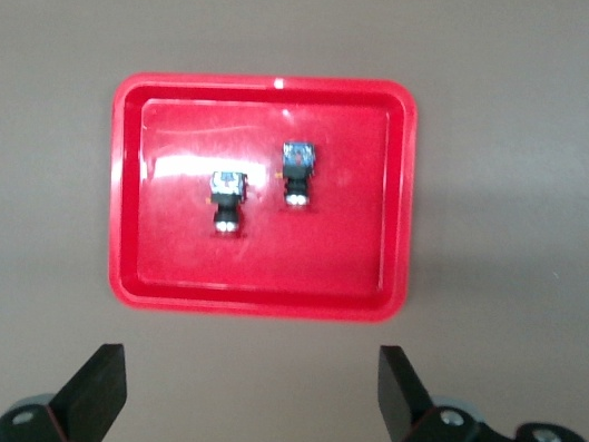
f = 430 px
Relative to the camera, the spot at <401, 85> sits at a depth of 19.3 inches.
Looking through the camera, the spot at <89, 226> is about 19.9 inches away.
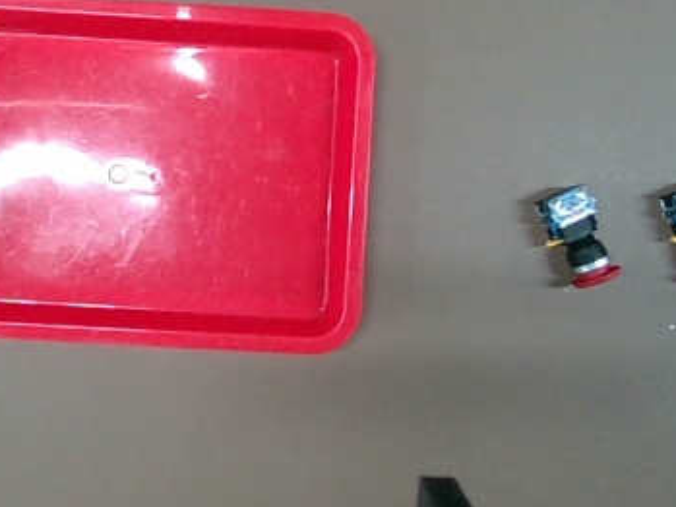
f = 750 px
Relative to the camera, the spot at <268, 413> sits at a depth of 24.0 inches.
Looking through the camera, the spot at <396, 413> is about 24.7 inches away.
